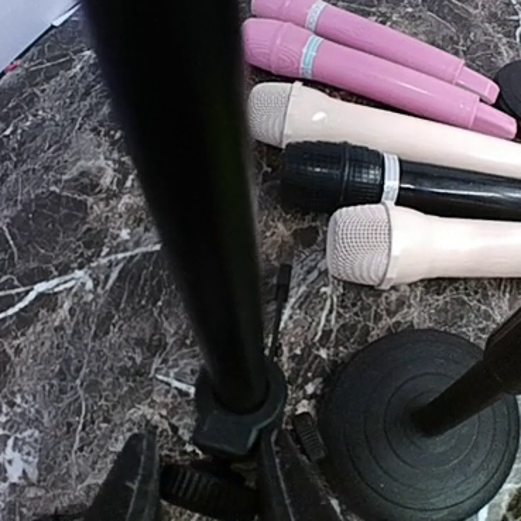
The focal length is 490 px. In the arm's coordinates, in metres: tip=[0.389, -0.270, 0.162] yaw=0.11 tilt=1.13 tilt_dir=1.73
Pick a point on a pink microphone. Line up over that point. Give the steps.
Pink microphone: pixel (287, 3)
Going straight down, the gripper lands at: (210, 451)
Gap right in the picture ≈ 0.066 m
Gap up in the picture ≈ 0.373 m
Picture right, in the arm's axes = (cos(yaw), sin(yaw)) = (cos(0.11), sin(0.11)) = (0.994, 0.110)
Picture up, in the arm's axes = (-sin(yaw), cos(yaw)) = (-0.110, 0.994)
Move = gap right * picture right + gap up * picture up = 0.066 * (0.994, 0.110) + 0.373 * (-0.110, 0.994) = (0.025, 0.378) m
Target = tip + move = (0.389, -0.270) + (0.025, 0.378) = (0.414, 0.108) m
Distance to move = sqrt(0.025^2 + 0.378^2) = 0.379 m
Lined up before the move (within 0.02 m)? 0.379 >= 0.02, so no
